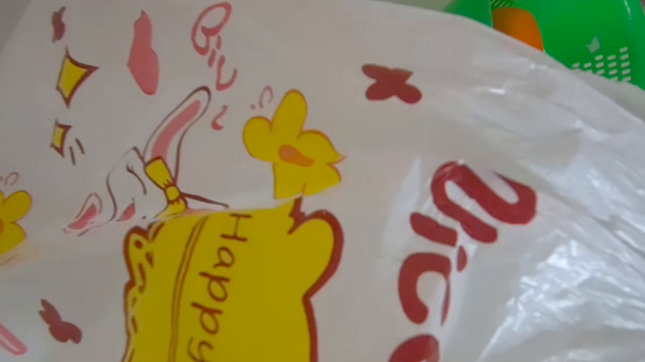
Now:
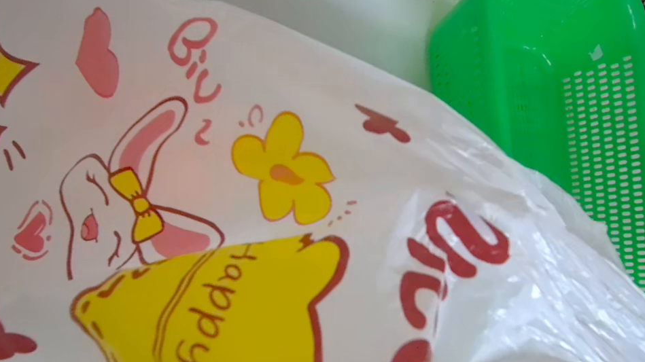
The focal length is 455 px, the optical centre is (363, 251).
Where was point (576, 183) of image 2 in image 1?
hidden
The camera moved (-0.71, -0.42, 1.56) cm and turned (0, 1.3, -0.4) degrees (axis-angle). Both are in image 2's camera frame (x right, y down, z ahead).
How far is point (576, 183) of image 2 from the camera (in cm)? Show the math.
In image 1: hidden, so can't triangulate
Estimated depth ≈ 52.5 cm
